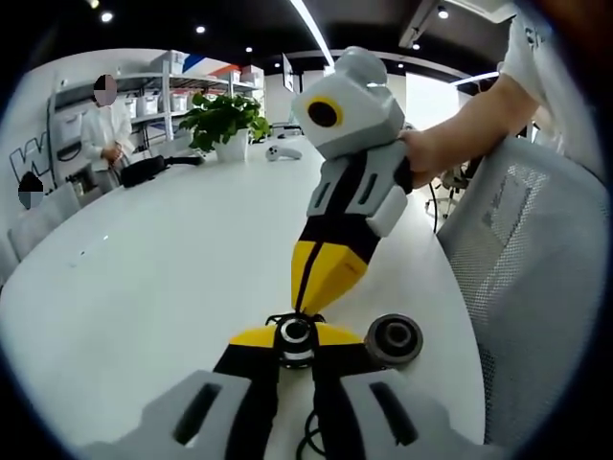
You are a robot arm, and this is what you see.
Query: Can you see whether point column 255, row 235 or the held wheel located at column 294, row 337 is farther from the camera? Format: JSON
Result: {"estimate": "point column 255, row 235"}
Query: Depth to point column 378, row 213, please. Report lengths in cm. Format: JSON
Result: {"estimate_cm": 12.2}
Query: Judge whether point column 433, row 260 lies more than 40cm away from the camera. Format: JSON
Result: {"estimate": false}
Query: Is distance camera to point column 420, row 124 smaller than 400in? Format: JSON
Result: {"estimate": true}
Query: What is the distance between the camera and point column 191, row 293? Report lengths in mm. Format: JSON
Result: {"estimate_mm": 172}
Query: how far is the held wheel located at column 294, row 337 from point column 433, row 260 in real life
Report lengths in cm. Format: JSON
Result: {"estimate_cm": 18.7}
